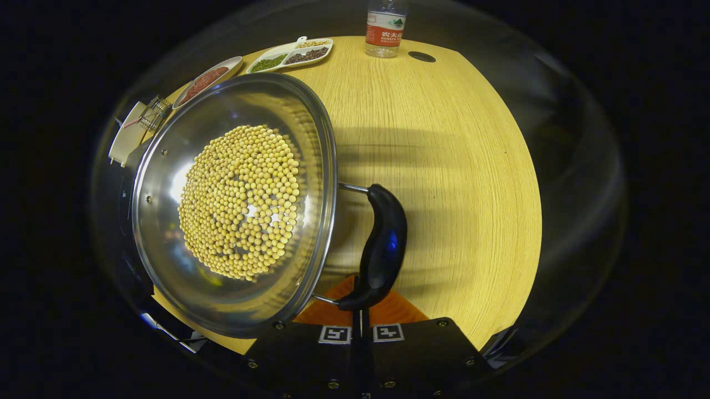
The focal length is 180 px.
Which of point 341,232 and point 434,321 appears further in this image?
point 341,232

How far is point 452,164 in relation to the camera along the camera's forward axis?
0.563 feet

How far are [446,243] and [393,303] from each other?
0.091 metres

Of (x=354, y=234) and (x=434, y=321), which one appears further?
(x=354, y=234)

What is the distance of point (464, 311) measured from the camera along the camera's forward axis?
139mm

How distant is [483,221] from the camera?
0.160m

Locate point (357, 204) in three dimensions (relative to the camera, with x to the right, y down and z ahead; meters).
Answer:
(0.001, 0.001, 0.163)

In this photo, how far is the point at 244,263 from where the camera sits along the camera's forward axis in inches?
5.89

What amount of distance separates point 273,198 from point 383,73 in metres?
0.252

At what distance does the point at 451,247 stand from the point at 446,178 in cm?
8.1

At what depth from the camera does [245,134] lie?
17.2 cm

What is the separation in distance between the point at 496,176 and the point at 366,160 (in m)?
0.168

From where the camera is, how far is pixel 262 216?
15.8 centimetres

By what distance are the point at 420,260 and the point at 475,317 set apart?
132 millimetres

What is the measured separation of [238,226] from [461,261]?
0.238m

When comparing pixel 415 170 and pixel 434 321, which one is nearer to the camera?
pixel 434 321

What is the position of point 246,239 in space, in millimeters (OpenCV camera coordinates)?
(-114, 42, 156)

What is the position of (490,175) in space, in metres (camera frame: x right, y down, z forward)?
(0.166, -0.039, 0.170)

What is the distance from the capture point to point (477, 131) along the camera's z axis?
0.594 feet

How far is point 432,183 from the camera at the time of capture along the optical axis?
0.547ft

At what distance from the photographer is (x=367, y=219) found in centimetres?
16.0
